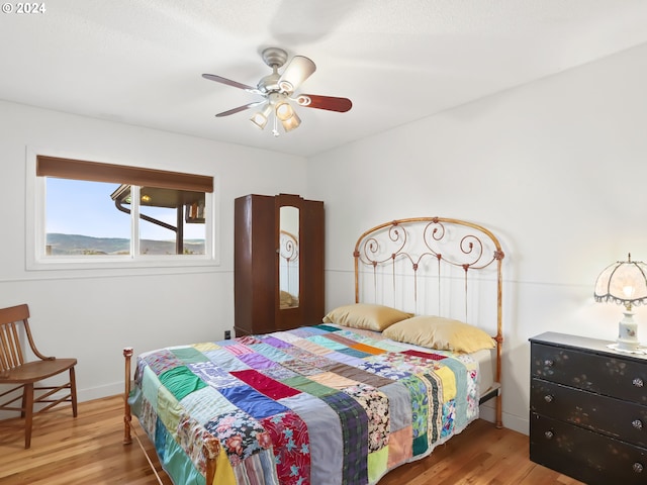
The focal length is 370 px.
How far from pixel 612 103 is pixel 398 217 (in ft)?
5.96

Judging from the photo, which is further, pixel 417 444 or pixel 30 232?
pixel 30 232

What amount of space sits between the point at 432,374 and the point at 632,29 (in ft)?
7.39

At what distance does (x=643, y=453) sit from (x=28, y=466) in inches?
139

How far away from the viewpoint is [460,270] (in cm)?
312

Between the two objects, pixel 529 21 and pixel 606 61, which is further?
pixel 606 61

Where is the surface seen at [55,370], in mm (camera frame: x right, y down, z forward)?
(-2015, 960, 2758)

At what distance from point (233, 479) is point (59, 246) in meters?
2.94

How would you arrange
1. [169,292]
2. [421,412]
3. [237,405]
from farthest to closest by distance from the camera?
[169,292], [421,412], [237,405]

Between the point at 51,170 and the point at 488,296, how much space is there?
3.83 metres

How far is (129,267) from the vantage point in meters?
3.54

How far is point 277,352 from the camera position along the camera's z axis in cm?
264

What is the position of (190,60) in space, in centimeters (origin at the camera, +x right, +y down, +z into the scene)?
(-84, -116, 233)

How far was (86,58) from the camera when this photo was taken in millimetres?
2307

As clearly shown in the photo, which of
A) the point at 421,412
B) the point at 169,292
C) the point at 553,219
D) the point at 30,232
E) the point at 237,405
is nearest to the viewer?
the point at 237,405

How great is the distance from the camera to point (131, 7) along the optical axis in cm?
183

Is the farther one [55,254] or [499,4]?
[55,254]

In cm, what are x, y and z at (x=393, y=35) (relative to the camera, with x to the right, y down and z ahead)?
(40, -116, 207)

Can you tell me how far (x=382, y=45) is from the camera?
2174 millimetres

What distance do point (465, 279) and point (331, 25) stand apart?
2173 millimetres

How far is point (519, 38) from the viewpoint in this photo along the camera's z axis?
211 centimetres

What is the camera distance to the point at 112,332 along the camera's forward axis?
344 centimetres

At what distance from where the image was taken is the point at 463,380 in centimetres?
238
